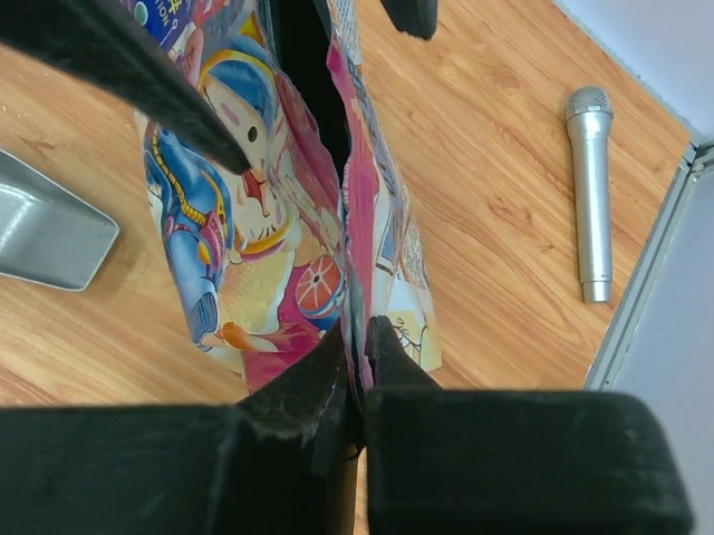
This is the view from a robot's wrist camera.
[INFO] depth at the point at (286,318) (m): 0.175
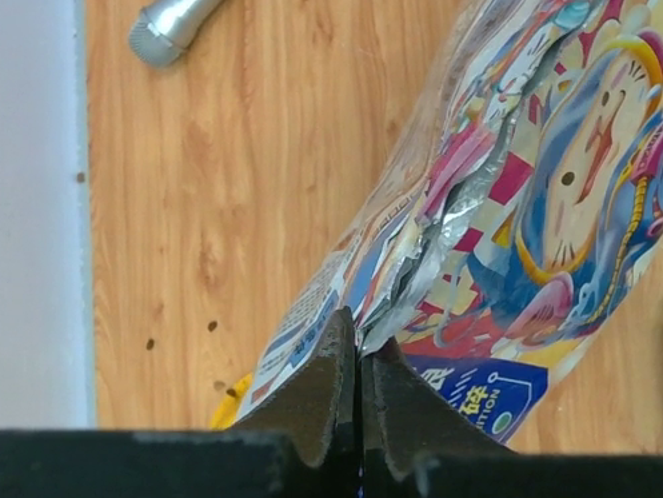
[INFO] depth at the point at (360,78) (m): 0.461
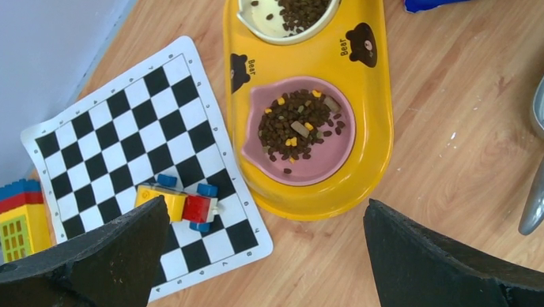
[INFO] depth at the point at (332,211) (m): 0.417
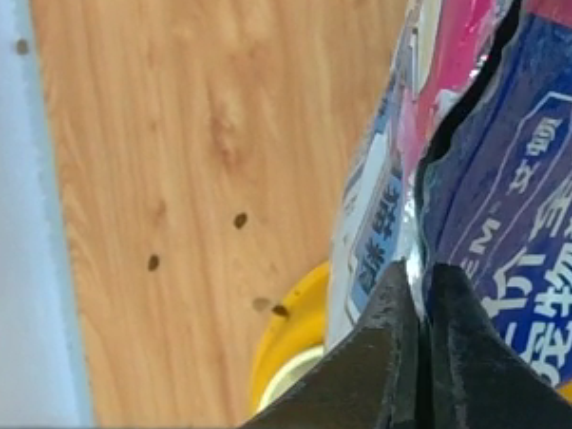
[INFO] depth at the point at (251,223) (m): 0.520
